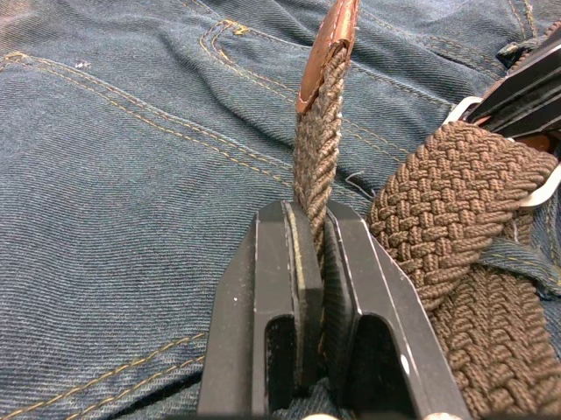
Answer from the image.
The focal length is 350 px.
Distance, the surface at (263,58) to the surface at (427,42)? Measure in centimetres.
8.9
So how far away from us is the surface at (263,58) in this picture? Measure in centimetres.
17.9
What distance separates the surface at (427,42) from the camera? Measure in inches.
7.3
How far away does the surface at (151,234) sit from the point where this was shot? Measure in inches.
4.5
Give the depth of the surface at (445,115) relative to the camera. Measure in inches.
5.9
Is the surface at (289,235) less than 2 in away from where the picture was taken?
nope
